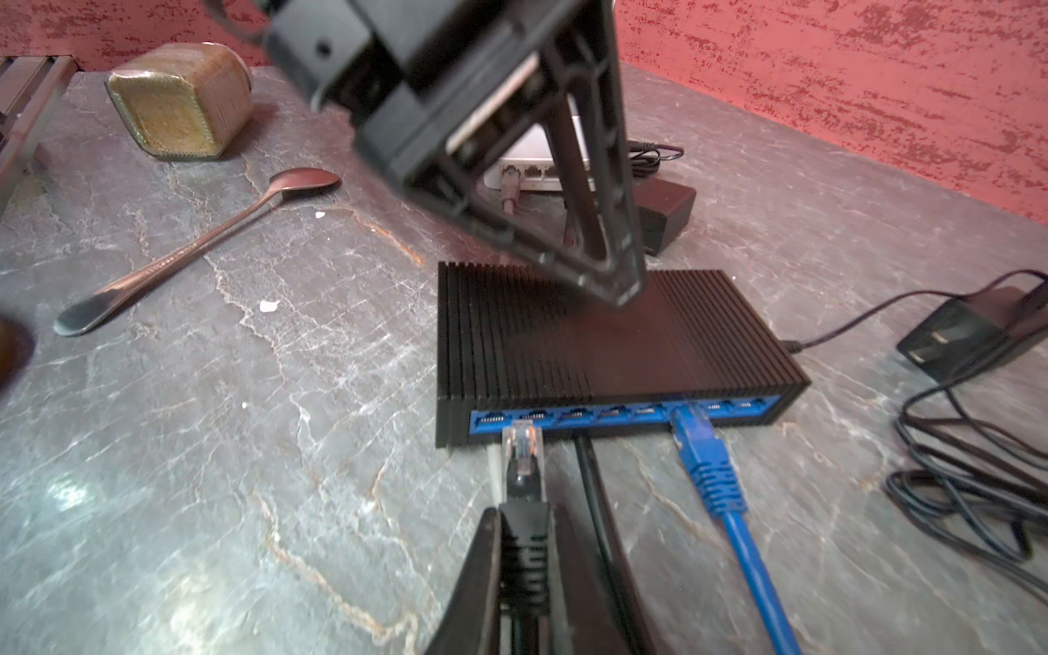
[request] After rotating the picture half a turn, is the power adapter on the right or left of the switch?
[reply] left
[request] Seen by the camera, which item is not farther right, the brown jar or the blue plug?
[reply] the brown jar
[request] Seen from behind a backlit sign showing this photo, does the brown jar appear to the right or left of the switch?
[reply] right
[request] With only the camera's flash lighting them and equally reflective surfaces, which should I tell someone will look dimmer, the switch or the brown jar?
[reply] the brown jar
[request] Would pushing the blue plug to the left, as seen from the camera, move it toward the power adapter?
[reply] no
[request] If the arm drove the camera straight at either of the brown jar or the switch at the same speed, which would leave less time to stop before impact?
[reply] the switch
